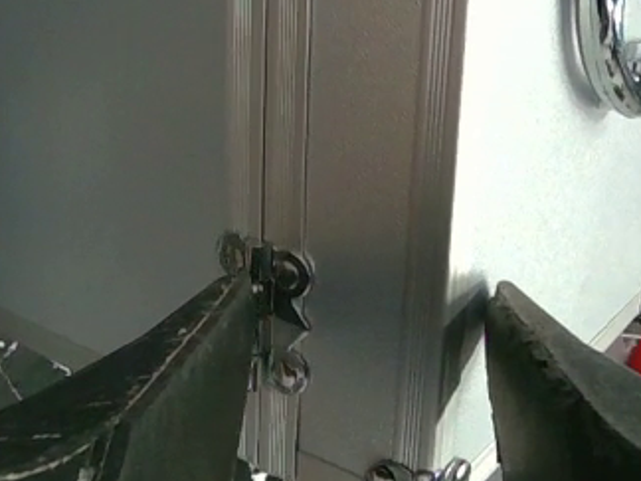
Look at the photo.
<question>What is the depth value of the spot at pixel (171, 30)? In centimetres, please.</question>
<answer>15.5 centimetres</answer>
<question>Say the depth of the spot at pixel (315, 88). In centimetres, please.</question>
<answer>13.7 centimetres</answer>
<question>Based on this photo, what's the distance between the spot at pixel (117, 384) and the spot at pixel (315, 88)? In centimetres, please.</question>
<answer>6.6 centimetres</answer>
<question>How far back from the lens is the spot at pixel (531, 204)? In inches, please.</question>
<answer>6.1 inches</answer>
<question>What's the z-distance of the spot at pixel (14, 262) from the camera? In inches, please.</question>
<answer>8.4 inches</answer>
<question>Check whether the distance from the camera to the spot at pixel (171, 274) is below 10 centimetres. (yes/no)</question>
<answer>no</answer>
